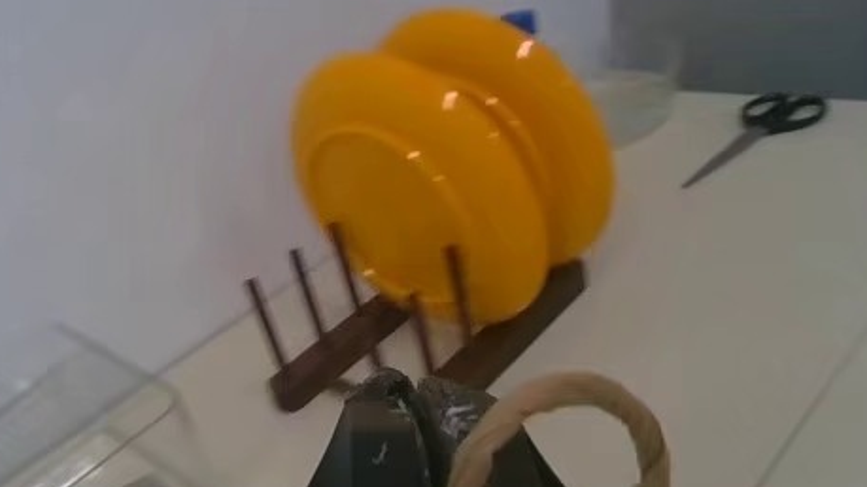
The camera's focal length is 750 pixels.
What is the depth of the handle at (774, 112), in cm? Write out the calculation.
True span ≈ 7.7 cm
Endpoints: (743, 118), (827, 104)
Span in pixels = √((827 − 743)² + (118 − 104)²) = 85 px
Depth = focal length × true span ÷ span in pixels = 750 × 7.7 ÷ 85 = 67.9 cm
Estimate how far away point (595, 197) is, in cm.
47.5
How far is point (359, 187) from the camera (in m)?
0.461
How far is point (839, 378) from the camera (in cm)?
39.5
